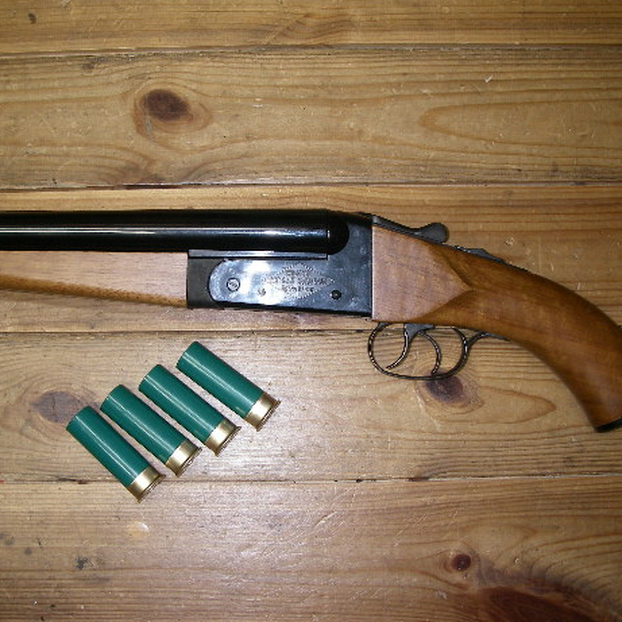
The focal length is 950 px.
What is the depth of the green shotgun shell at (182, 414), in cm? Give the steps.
Edge pixels: (145, 375), (228, 443)
Actual size ≈ 6.6 cm
Apparent size = √((228 - 145)² + (443 - 375)²) = 107 px
Distance from the camera = focal length · actual size / apparent size = 950 · 6.6 / 107 = 58.6 cm
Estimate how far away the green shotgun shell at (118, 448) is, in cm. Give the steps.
Edge pixels: (75, 414), (152, 489)
Actual size ≈ 6.7 cm
Apparent size = √((152 - 75)² + (489 - 414)²) = 107 px
Distance from the camera = focal length · actual size / apparent size = 950 · 6.7 / 107 = 59.5 cm
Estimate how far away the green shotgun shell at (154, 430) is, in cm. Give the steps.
Edge pixels: (108, 394), (189, 463)
Actual size ≈ 6.6 cm
Apparent size = √((189 - 108)² + (463 - 394)²) = 106 px
Distance from the camera = focal length · actual size / apparent size = 950 · 6.6 / 106 = 59.2 cm
